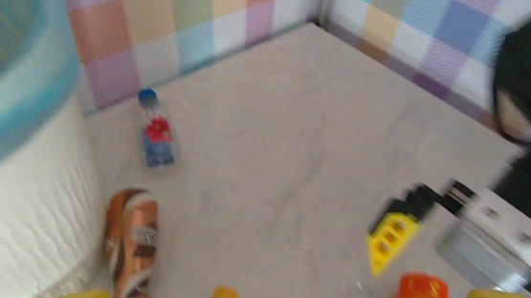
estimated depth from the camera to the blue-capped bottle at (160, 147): 54.6 cm
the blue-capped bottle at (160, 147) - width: 4.4 cm
